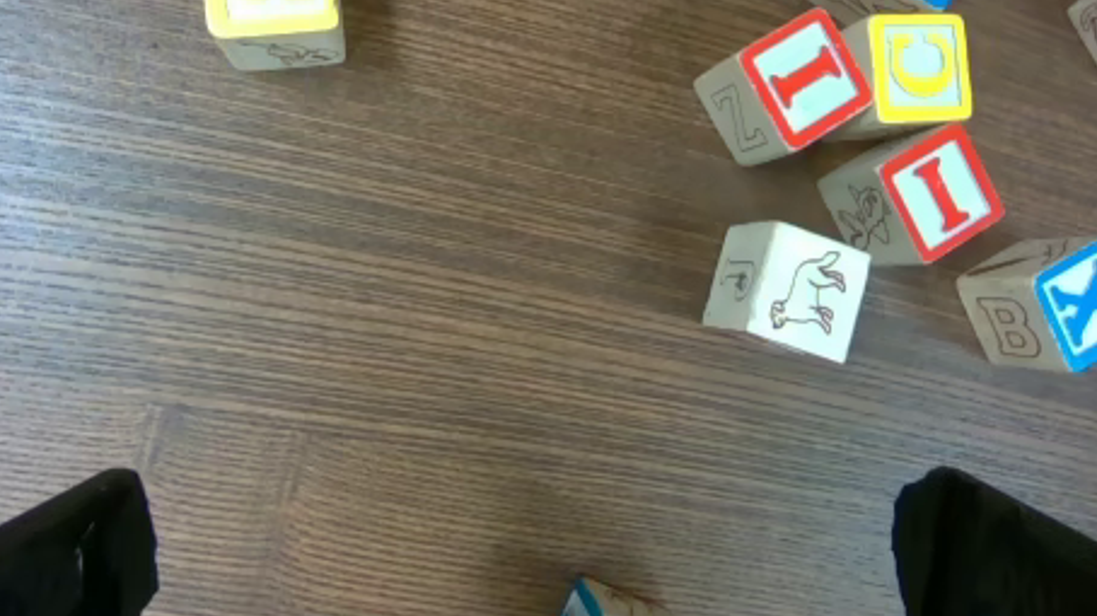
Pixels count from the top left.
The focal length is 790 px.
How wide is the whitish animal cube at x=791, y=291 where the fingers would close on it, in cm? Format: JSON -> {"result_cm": 4}
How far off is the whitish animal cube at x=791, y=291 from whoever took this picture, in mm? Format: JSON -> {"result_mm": 200}
